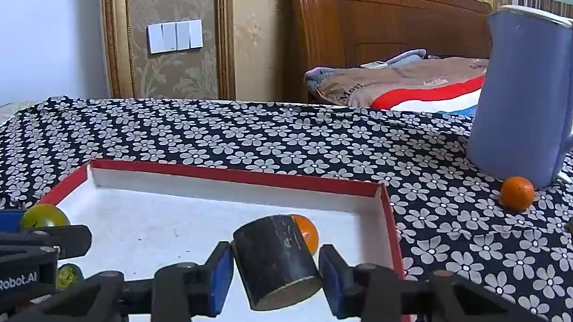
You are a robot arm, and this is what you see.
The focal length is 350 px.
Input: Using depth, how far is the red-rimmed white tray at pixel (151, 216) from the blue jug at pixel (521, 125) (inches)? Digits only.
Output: 18.0
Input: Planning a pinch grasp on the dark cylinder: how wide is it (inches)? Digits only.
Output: 1.1
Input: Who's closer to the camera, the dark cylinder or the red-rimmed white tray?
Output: dark cylinder
